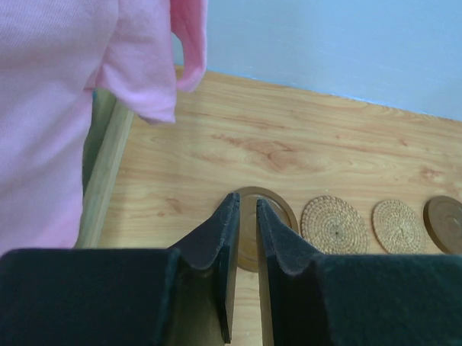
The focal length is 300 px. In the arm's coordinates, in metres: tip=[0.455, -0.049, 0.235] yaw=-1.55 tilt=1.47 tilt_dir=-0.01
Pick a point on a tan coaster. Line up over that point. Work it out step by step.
Tan coaster: pixel (334, 228)
Spot straight below the gripper: (188, 288)
Offset right in the picture ~ 0.189 m
Offset up in the picture ~ 0.094 m
Picture right, in the arm's axes = (cos(yaw), sin(yaw)) = (cos(-1.55), sin(-1.55)) = (0.021, -1.000)
Picture up, in the arm's axes = (-sin(yaw), cos(yaw)) = (1.000, 0.021)
Move = offset right * picture right + offset up * picture up = 0.189 * (0.021, -1.000) + 0.094 * (1.000, 0.021) = (0.098, -0.187) m
New position = tip + move = (0.455, -0.049) + (0.098, -0.187) = (0.553, -0.236) m
Length of the move = sqrt(0.098**2 + (-0.187)**2) = 0.211 m
Lined up to begin with (within 0.02 m)? 0.211 >= 0.02, so no
